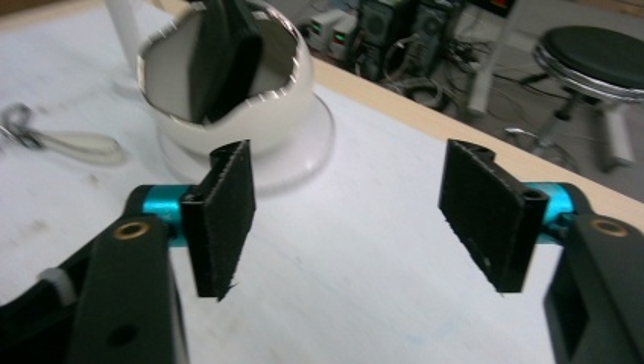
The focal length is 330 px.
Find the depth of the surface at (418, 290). 23.7 centimetres
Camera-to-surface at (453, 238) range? 27.0 centimetres
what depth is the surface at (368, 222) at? 27.1 centimetres
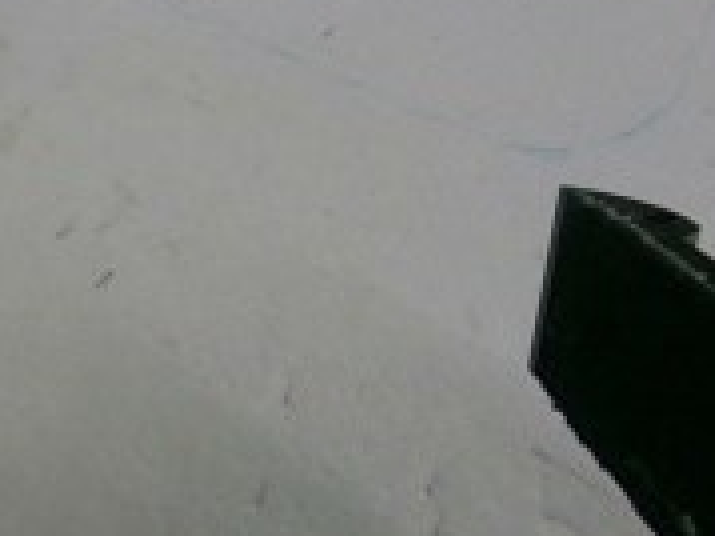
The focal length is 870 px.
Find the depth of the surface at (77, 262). 16.2 centimetres
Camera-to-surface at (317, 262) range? 17.2 centimetres
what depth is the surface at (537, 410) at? 16.0 centimetres
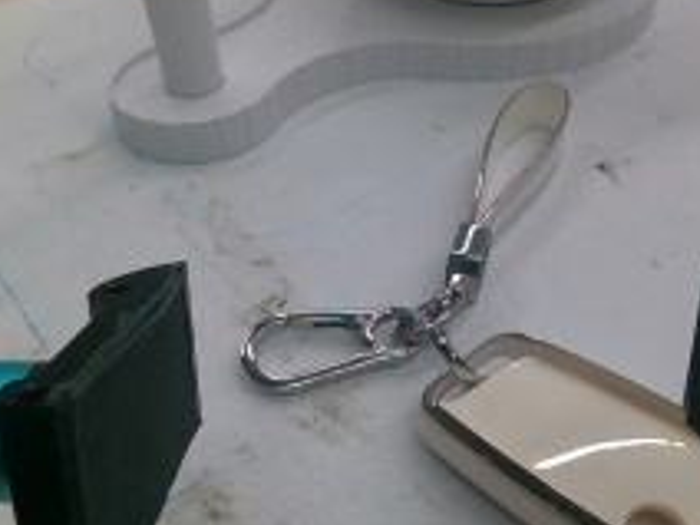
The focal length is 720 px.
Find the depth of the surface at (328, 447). 16.5 centimetres
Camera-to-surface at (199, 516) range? 15.5 centimetres
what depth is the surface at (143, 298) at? 9.2 centimetres
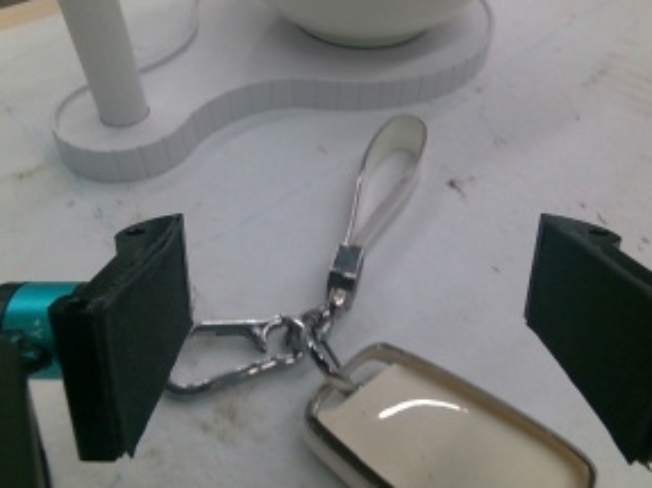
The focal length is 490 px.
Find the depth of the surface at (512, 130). 23.1 centimetres
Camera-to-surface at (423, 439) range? 12.6 centimetres
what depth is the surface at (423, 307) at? 16.5 centimetres
